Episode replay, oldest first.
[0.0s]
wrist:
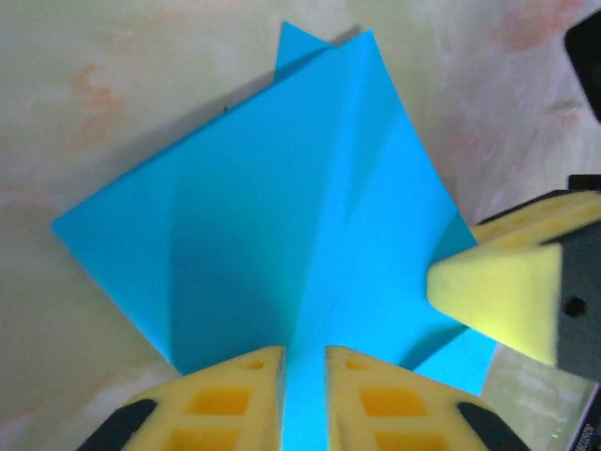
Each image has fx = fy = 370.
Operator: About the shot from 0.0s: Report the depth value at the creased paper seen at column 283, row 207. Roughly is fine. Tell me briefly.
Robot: Estimated at 93 millimeters.
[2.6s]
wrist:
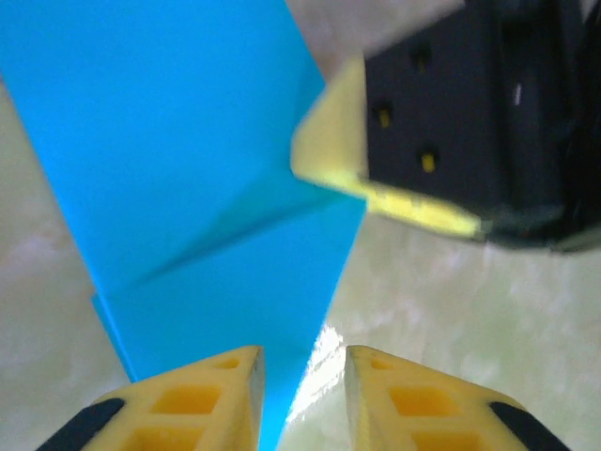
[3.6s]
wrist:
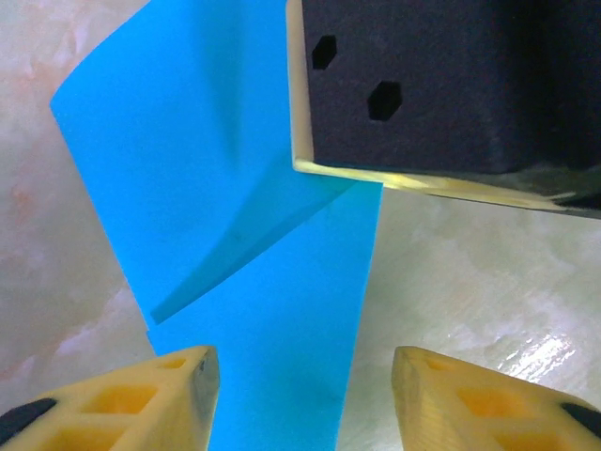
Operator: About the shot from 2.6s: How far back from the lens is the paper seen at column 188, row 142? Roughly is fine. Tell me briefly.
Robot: That's 130 millimeters.
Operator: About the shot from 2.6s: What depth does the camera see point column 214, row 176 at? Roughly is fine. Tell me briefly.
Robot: Roughly 130 millimeters.
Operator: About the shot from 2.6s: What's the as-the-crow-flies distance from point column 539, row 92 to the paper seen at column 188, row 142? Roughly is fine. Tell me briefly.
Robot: Just about 107 millimeters.
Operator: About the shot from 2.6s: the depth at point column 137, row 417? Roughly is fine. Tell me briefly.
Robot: Approximately 60 millimeters.
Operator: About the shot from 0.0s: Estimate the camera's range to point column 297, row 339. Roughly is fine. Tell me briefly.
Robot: Roughly 98 millimeters.
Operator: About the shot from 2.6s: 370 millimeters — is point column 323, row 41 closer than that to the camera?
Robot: Yes
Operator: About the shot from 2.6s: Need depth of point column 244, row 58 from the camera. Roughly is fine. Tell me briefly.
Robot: Somewhere near 138 millimeters.
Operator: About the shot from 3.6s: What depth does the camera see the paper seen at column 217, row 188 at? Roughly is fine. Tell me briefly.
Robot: 126 millimeters from the camera.
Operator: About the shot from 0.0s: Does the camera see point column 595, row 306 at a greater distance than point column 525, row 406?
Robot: No
